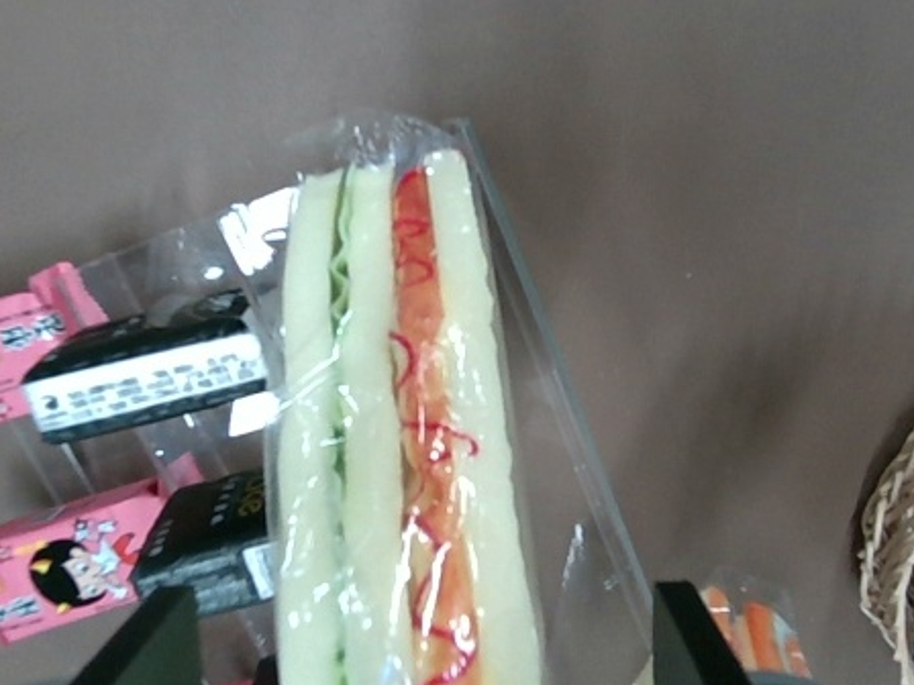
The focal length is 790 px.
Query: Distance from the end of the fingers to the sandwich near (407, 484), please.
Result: 2.4cm.
